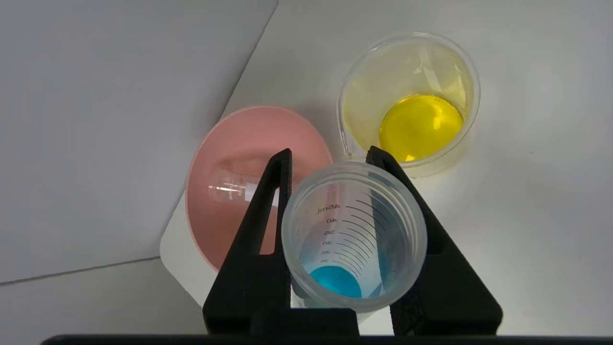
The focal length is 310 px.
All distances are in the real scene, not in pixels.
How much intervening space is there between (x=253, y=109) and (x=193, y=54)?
0.104 m

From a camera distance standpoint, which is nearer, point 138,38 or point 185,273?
point 138,38

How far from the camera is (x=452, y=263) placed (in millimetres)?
74

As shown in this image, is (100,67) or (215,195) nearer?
(100,67)

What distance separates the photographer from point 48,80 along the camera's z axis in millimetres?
225

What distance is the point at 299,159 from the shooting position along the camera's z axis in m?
0.308

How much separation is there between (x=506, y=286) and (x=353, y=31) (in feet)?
0.894

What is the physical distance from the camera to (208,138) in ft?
0.927

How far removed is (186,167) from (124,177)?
0.075 metres

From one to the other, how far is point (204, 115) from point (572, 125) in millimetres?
346

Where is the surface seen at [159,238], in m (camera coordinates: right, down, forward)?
(-0.188, 0.090, 0.402)

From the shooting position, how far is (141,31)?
0.849 ft

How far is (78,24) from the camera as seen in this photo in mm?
224

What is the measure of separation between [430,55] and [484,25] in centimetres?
4.9

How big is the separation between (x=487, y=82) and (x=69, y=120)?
35.0 cm

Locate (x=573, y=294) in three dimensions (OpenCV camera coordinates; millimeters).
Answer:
(196, 90, 222)

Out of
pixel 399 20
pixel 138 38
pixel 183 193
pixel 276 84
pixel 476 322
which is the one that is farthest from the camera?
pixel 183 193

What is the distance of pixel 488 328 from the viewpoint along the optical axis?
0.213 ft

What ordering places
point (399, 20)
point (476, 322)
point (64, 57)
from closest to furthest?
point (476, 322), point (64, 57), point (399, 20)

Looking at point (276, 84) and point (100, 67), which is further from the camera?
point (276, 84)

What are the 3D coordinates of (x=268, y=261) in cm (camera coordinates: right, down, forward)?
(-0.9, 2.3, 7.6)

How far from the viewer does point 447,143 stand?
0.262 metres

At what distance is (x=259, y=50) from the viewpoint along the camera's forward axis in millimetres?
366
